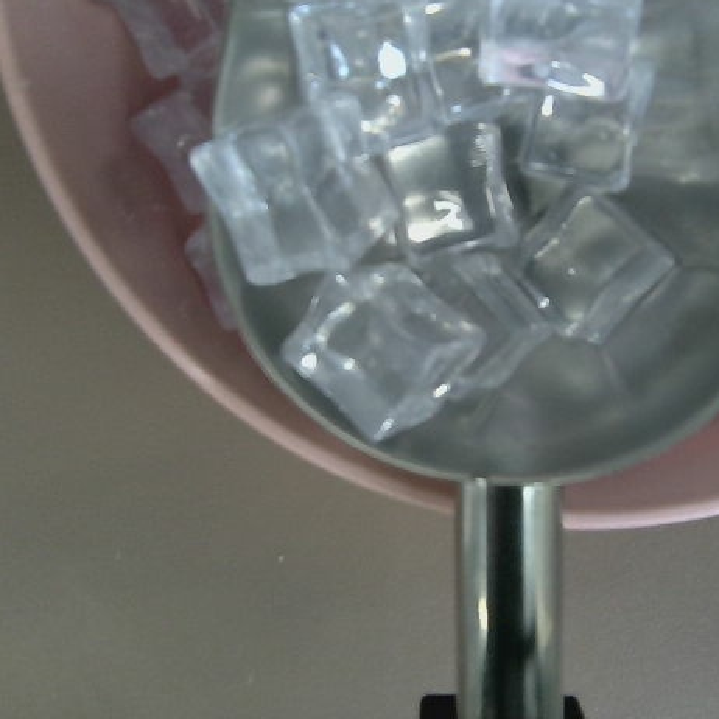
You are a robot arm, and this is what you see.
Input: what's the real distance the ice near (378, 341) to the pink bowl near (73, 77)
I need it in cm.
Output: Approx. 9.9 centimetres.
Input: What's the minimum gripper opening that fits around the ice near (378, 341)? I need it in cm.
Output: Approx. 3.0 centimetres.
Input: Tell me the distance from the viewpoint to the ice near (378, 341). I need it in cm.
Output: Approx. 12.5 centimetres.
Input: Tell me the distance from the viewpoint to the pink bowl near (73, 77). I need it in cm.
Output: Approx. 16.0 centimetres.
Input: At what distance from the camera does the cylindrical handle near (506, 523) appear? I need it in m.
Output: Approx. 0.116 metres.
